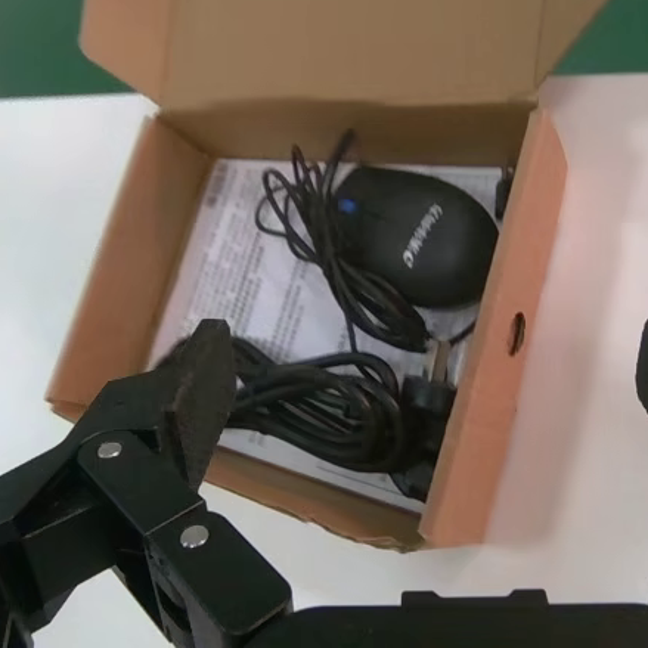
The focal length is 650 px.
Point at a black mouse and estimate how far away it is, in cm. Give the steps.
Position in the image: (416, 226)
Opposite edges: (396, 289), (426, 176)
Span in pixels = sqrt((426 - 396)**2 + (289 - 176)**2) = 117 px
Physical span ~ 5.3 cm
Distance from the camera = focal length * physical span / span in pixels = 650 * 5.3 / 117 = 29.4 cm
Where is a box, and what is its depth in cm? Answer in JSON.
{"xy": [285, 42], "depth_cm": 32.4}
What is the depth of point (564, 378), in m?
0.275
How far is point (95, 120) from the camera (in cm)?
47.3
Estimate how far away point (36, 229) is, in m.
0.474
